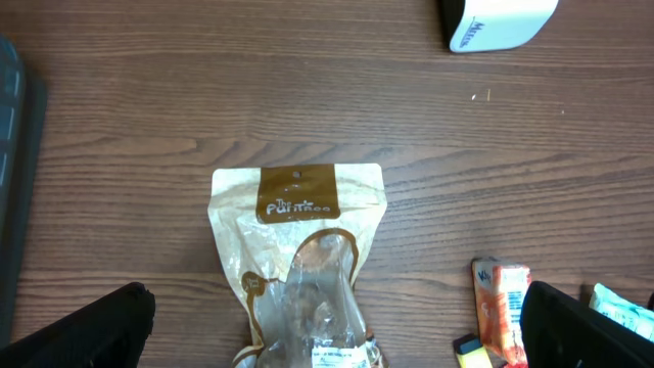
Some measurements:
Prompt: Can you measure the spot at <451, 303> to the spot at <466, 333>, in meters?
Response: 0.030 m

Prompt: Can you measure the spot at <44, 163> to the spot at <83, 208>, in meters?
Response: 0.056 m

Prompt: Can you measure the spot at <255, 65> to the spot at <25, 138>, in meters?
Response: 0.209 m

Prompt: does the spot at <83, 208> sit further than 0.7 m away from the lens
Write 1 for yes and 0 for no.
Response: 0

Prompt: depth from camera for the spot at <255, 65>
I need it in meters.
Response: 0.328 m

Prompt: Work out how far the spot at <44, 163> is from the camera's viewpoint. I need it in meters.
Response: 0.298 m

